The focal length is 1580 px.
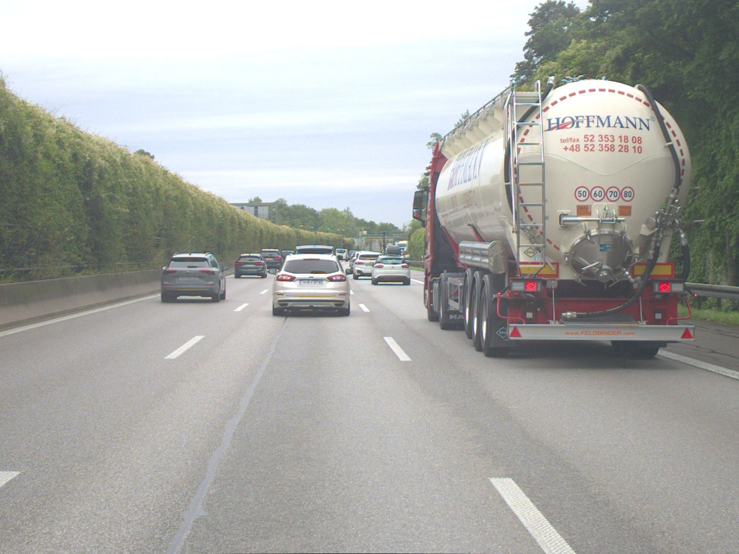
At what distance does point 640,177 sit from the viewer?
63.1 ft

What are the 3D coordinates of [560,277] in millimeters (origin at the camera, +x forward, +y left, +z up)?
(19771, -2382, -4)

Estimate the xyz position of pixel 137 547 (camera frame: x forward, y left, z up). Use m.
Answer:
(8.10, 1.19, -1.38)

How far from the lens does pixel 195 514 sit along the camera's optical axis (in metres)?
9.12

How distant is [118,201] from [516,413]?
32.5 m

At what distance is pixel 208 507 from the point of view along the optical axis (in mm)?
9367

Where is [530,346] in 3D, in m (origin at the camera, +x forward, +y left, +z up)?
(20.55, -2.08, -0.90)

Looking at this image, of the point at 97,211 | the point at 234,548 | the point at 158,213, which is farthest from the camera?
the point at 158,213

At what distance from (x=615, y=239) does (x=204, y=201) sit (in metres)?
59.8

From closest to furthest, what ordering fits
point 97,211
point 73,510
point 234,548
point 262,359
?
1. point 234,548
2. point 73,510
3. point 262,359
4. point 97,211

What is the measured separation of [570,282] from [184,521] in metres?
11.5

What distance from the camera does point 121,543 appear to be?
8.21 metres

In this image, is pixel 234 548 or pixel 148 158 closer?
pixel 234 548

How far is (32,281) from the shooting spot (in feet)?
107

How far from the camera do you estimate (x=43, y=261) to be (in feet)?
117

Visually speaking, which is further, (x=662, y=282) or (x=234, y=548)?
(x=662, y=282)

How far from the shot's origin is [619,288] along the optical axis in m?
22.1

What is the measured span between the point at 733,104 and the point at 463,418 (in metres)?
28.1

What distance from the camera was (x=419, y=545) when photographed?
8214 millimetres

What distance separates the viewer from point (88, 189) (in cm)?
4158

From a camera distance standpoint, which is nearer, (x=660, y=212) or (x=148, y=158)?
(x=660, y=212)

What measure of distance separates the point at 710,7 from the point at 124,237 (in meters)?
20.5

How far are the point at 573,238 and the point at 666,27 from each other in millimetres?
22203
